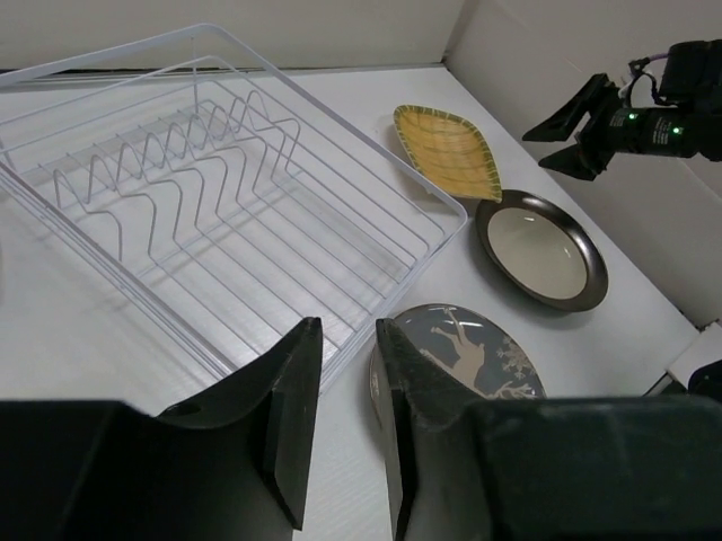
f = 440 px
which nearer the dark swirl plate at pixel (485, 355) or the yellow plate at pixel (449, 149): dark swirl plate
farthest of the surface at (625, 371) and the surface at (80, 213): surface at (625, 371)
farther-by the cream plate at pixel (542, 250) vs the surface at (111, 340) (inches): 10.4
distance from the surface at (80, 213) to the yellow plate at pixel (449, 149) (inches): 21.0
